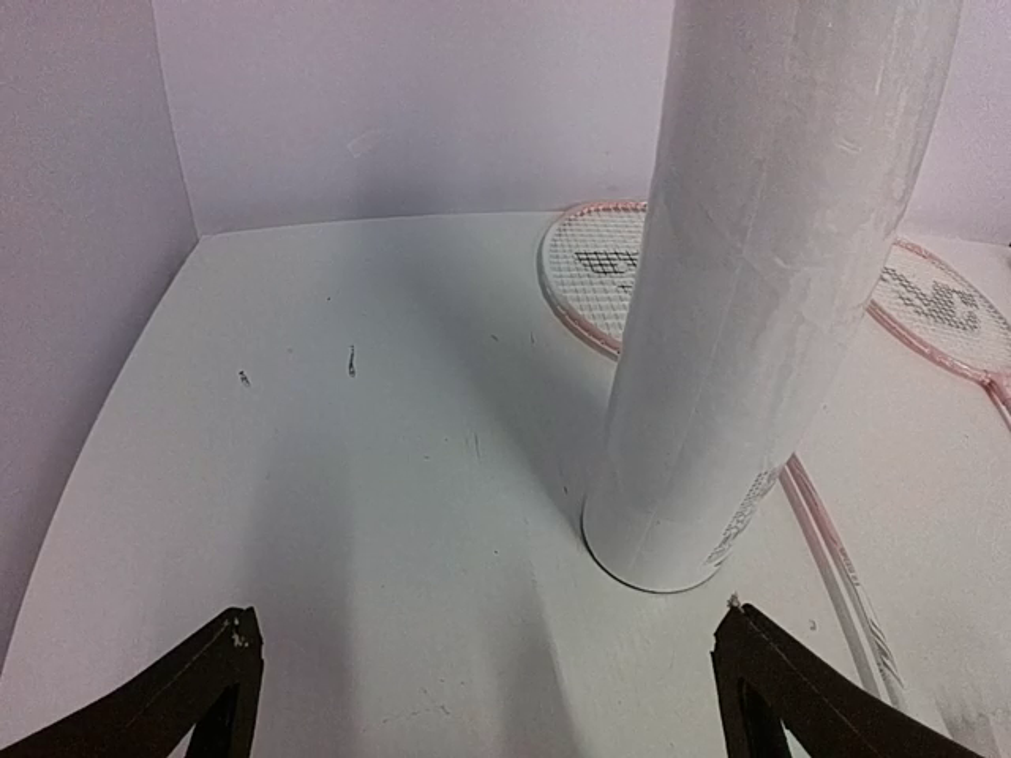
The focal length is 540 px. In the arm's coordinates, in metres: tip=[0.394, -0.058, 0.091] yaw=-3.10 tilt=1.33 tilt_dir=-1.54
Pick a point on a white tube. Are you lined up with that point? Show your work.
White tube: at (801, 101)
Spot straight below the gripper: (480, 738)
Error right in the picture ≈ 0.055 m
Error up in the picture ≈ 0.056 m
Picture right, in the arm's axes = (cos(yaw), sin(yaw)) = (cos(-3.10), sin(-3.10)) = (-0.999, -0.042)
Picture up, in the arm's axes = (-sin(yaw), cos(yaw)) = (0.042, -0.999)
Move = error right × picture right + error up × picture up = 0.055 × (-0.999, -0.042) + 0.056 × (0.042, -0.999) = (-0.053, -0.058) m
Target = tip + move = (0.394, -0.058) + (-0.053, -0.058) = (0.341, -0.116) m
Distance to move = √((-0.053)² + (-0.058)²) = 0.079 m
Lined up (within 0.02 m)? 0.079 ≥ 0.02, so no
